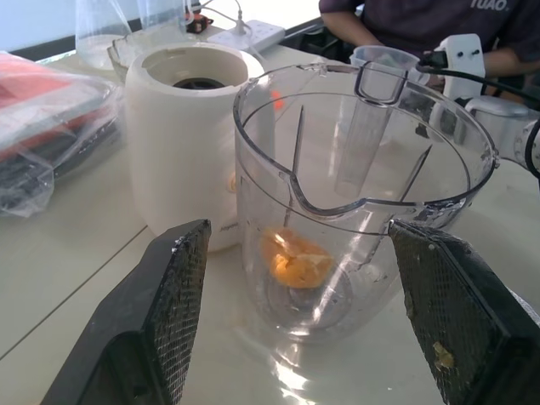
Check whether the distance from the camera to pixel (81,43) is below 1 metre. True or false?

True

Check whether the distance from the camera to pixel (168,245) is below 0.1 metres. True or false?

True

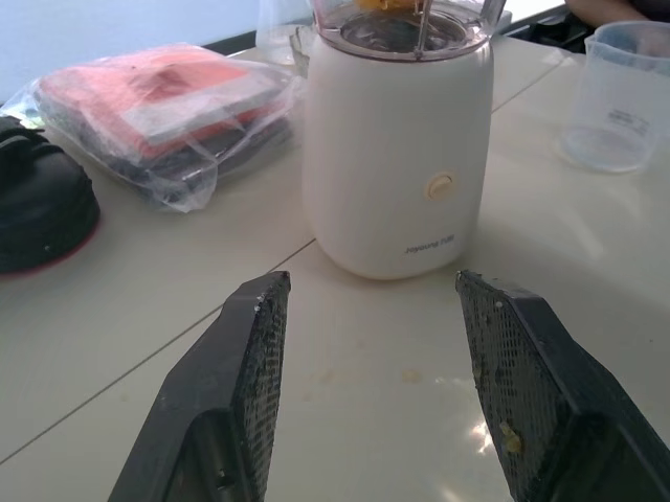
Check whether the distance from the camera to pixel (486,391) is below 0.15 metres. True or false?

True

Check whether the distance from the camera to pixel (269,167) is below 0.34 metres. True or false?

False

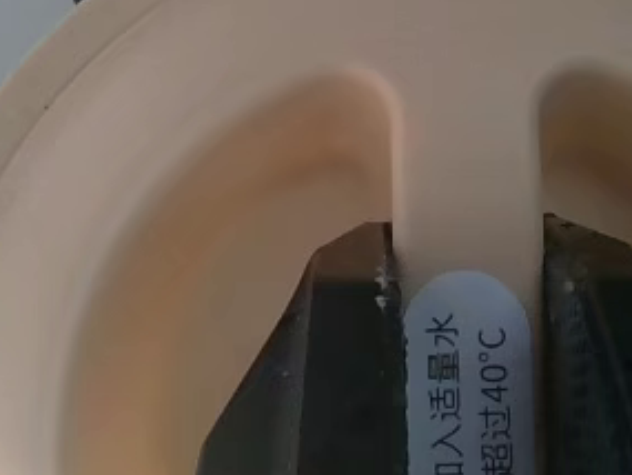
Check whether the distance from the camera to pixel (216,256) is below 0.2 metres. True or false?

True

Check whether the distance from the camera to pixel (89,407) is below 0.2 metres. True or false?

True

